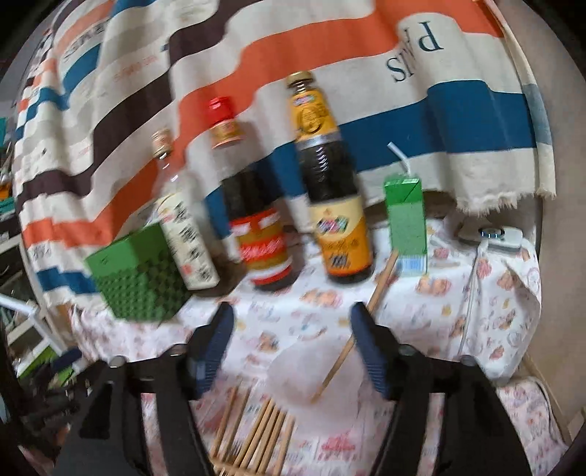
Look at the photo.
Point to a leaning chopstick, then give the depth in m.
(339,363), 0.207 m

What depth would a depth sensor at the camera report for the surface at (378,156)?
0.245 m.

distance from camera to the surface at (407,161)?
0.229 m.

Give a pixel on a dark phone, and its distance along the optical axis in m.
I don't see a dark phone.

